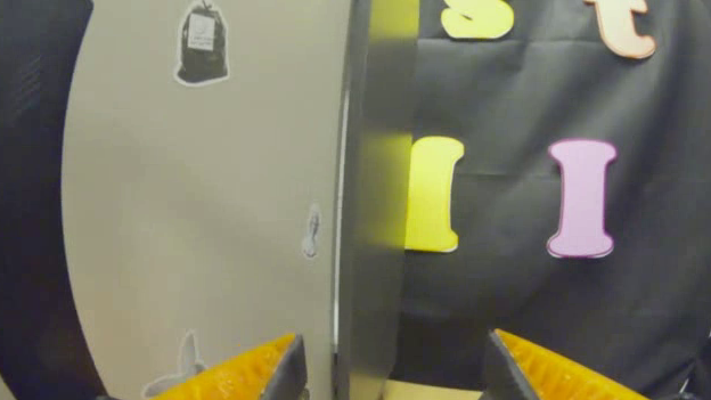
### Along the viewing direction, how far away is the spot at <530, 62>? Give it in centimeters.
about 71.4cm

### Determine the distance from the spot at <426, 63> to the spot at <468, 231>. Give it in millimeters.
about 447mm

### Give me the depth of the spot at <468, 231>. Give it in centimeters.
about 75.1cm

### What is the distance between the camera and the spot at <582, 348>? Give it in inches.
about 25.8in

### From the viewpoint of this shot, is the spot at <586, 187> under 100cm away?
yep

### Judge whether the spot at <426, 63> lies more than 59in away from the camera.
nope

